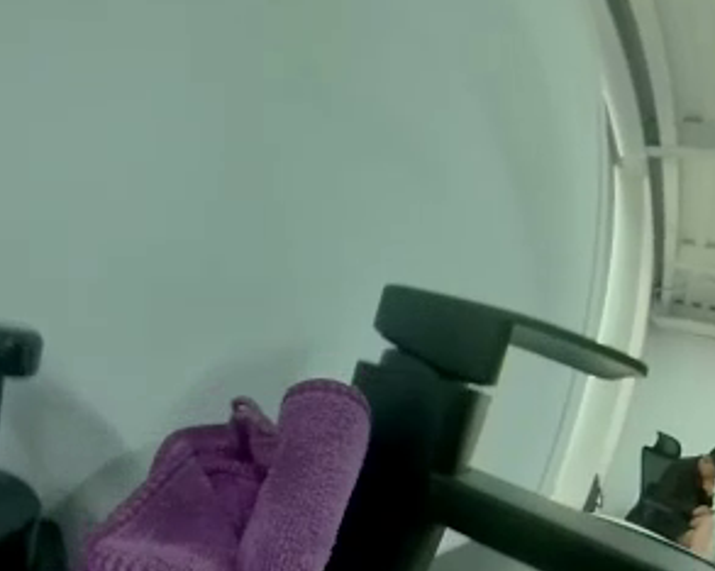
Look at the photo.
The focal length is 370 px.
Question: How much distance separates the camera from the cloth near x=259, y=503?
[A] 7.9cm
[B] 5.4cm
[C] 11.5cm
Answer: [A] 7.9cm

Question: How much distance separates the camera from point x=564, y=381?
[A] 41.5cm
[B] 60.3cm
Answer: [B] 60.3cm

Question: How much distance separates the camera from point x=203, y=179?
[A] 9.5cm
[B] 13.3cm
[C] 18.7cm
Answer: [B] 13.3cm

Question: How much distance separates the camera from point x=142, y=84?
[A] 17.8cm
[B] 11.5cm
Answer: [B] 11.5cm

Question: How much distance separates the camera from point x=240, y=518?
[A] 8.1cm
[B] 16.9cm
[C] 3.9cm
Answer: [A] 8.1cm

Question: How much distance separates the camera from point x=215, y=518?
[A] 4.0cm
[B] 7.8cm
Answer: [B] 7.8cm

